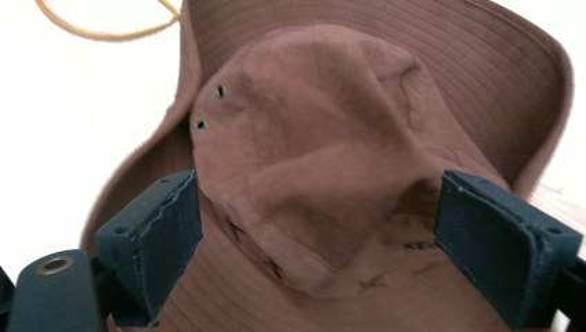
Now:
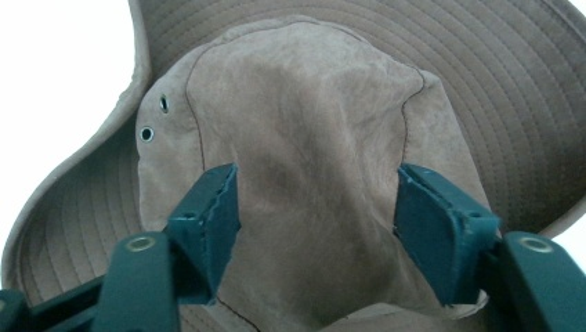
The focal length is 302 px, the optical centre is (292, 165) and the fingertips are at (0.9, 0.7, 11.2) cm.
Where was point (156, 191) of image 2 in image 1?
[212, 168]
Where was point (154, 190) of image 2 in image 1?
[210, 167]
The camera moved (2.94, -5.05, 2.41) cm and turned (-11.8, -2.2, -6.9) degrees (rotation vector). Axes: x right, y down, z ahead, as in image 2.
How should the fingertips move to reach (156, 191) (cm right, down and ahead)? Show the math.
Same point in image 1: (212, 168)
Lens distortion: small
With the camera's turn undone = (212, 168) rotated by (11.8, 2.2, 6.9) degrees = (227, 96)
Shift in y = 96 - 191 = -95 px
Pixels from centre = 96 - 165 = -69 px
Depth = (focal length · move down - pixels from centre · move ahead) / shift = (302 · (-5.05) - (-69) · 2.41) / (-95) = (-1525.1 - (-166.29)) / (-95) = -1358.81 / (-95) = 14.3 cm
Right of the camera = (x - centre x) · depth / focal length = (156 - 292) · 14.3 / 302 = -6.4 cm
Down from the camera = (y - centre y) · depth / focal length = (191 - 165) · 14.3 / 302 = 1.2 cm
Offset = (right, down, depth) - fingertips = (-6.4, 1.2, 14.3) - (0.9, 0.7, 11.2) = (-7.3, 0.5, 3.1) cm
Between the fingers? no
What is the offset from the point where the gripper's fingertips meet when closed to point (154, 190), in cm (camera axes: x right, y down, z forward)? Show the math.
Same point in image 1: (210, 167)
Lens distortion: small
With the camera's turn undone = (210, 167) rotated by (11.8, 2.2, 6.9) degrees = (225, 95)
Shift in y = 95 - 190 = -95 px
Pixels from centre = 95 - 165 = -70 px
Depth = (focal length · move down - pixels from centre · move ahead) / shift = (302 · (-5.05) - (-70) · 2.41) / (-95) = (-1525.1 - (-168.7)) / (-95) = -1356.4 / (-95) = 14.3 cm
Right of the camera = (x - centre x) · depth / focal length = (154 - 292) · 14.3 / 302 = -6.5 cm
Down from the camera = (y - centre y) · depth / focal length = (190 - 165) · 14.3 / 302 = 1.2 cm
Offset = (right, down, depth) - fingertips = (-6.5, 1.2, 14.3) - (0.9, 0.7, 11.2) = (-7.4, 0.5, 3.1) cm
Between the fingers? no
